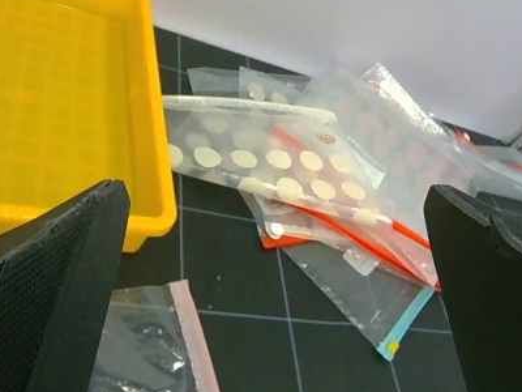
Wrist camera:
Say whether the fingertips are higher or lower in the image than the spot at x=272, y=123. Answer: lower
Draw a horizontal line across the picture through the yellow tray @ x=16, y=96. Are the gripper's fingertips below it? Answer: yes
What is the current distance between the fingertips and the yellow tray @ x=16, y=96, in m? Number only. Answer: 0.433
